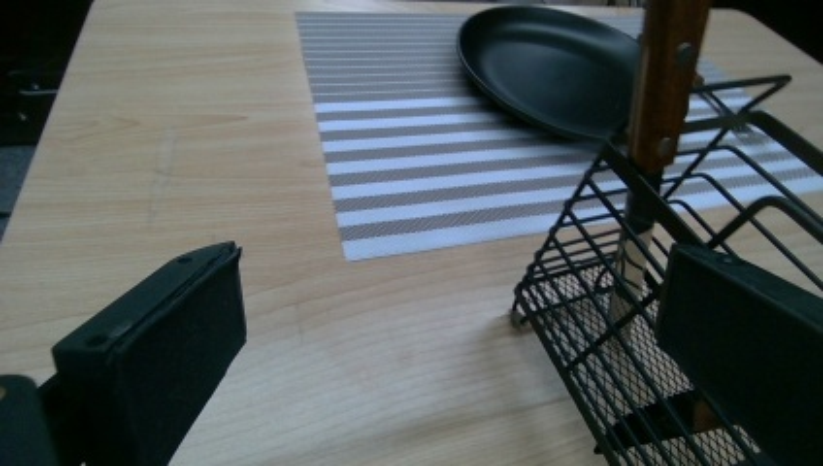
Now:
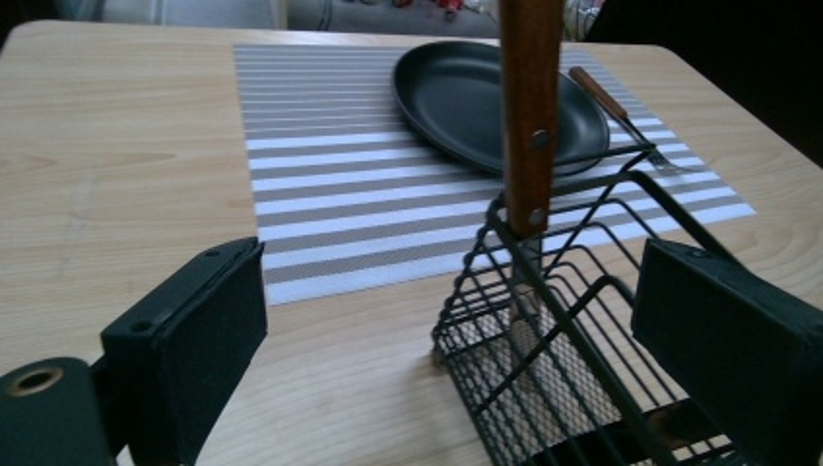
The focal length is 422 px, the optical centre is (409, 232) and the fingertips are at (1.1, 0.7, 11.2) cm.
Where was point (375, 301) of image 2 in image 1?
[450, 261]
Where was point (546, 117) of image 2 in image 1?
[696, 26]
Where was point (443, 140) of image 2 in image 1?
[514, 104]
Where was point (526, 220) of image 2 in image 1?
[654, 150]
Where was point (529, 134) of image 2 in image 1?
[674, 46]
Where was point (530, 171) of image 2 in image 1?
[668, 93]
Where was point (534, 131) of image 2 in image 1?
[680, 43]
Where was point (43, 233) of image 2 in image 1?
[133, 188]
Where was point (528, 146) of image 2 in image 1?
[672, 62]
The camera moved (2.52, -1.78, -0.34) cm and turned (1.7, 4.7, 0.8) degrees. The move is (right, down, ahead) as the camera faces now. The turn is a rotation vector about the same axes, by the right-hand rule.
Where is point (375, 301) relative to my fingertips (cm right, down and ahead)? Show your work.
In image 1: (450, 261)
Lens distortion: small
Corrected for the turn = (450, 261) rotated by (-1.7, -4.7, -0.8) degrees = (416, 273)
Parallax in x = 416 - 375 = 41 px
Pixels from centre = 416 - 409 = 7 px
Depth = (focal length * move right - pixels from centre * move ahead) / parallax = (422 * 2.52 - 7 * (-0.34)) / 41 = (1063.44 - (-2.38)) / 41 = 1065.82 / 41 = 26.0 cm
Right of the camera = (x - centre x) * depth / focal length = (375 - 409) * 26.0 / 422 = -2.1 cm
Down from the camera = (y - centre y) * depth / focal length = (301 - 232) * 26.0 / 422 = 4.3 cm
Offset = (right, down, depth) - fingertips = (-2.1, 4.3, 26.0) - (1.1, 0.7, 11.2) = (-3.2, 3.6, 14.8) cm
Between the fingers? no
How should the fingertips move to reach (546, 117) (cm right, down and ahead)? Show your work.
In image 1: (696, 26)
Lens distortion: small
Corrected for the turn = (696, 26) rotated by (-1.7, -4.7, -0.8) degrees = (642, 47)
Parallax in x = 642 - 546 = 96 px
Pixels from centre = 642 - 409 = 233 px
Depth = (focal length * move right - pixels from centre * move ahead) / parallax = (422 * 2.52 - 233 * (-0.34)) / 96 = (1063.44 - (-79.22)) / 96 = 1142.66 / 96 = 11.9 cm
Right of the camera = (x - centre x) * depth / focal length = (546 - 409) * 11.9 / 422 = 3.9 cm
Down from the camera = (y - centre y) * depth / focal length = (117 - 232) * 11.9 / 422 = -3.2 cm
Offset = (right, down, depth) - fingertips = (3.9, -3.2, 11.9) - (1.1, 0.7, 11.2) = (2.8, -3.9, 0.7) cm
Between the fingers? no
